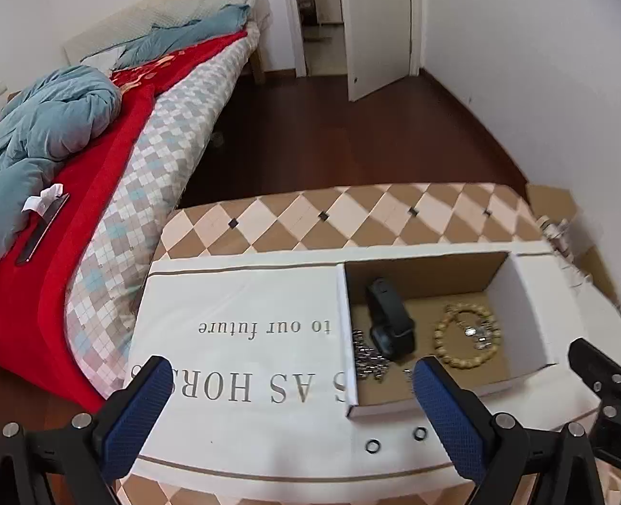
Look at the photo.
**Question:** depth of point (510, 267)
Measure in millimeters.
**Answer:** 247 millimeters

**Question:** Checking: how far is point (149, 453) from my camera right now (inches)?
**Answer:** 8.3 inches

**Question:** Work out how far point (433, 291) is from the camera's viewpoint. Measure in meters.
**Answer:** 0.293 meters

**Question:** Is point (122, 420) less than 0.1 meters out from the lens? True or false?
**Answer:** true

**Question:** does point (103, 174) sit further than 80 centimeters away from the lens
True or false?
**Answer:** false

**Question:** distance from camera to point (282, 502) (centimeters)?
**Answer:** 18.6 centimeters

